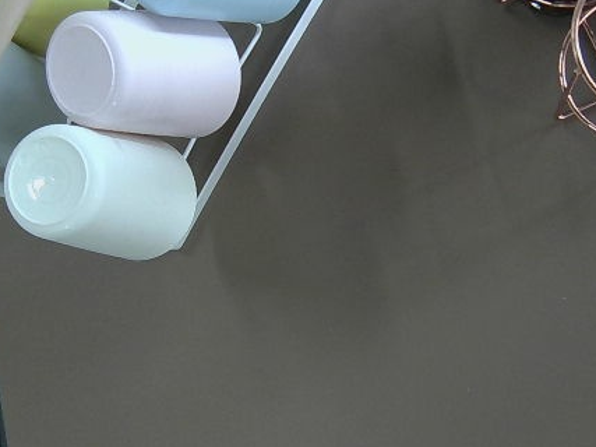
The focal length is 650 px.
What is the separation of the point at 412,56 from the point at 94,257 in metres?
0.277

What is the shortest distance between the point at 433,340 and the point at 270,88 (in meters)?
0.210

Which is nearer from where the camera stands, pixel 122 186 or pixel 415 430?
pixel 122 186

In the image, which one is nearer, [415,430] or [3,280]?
[415,430]

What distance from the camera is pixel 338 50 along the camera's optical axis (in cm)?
45.7

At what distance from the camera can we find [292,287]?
18.02 inches

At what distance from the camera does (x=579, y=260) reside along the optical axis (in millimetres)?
406

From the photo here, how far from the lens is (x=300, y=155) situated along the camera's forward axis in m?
0.461

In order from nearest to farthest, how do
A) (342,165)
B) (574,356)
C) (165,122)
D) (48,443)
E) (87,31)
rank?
(87,31), (165,122), (574,356), (342,165), (48,443)

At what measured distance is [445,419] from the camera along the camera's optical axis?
424 mm

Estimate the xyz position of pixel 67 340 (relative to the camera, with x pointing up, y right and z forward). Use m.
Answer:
(-0.088, -0.172, 0.502)

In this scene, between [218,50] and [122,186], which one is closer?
[122,186]

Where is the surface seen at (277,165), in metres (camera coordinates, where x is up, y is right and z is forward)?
(0.041, -0.015, 0.465)

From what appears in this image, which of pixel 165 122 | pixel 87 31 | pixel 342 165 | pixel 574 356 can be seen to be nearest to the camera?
pixel 87 31

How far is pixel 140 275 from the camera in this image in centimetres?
48.9

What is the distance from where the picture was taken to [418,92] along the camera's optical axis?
1.444 feet

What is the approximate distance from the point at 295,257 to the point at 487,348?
145 mm

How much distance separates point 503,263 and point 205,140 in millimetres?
227

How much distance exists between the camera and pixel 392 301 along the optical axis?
438 mm

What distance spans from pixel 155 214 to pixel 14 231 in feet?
0.700

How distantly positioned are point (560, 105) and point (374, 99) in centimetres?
12.4

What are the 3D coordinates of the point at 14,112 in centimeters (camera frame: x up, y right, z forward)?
(6.3, -16.1, 38.3)

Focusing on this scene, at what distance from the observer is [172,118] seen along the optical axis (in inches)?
13.97
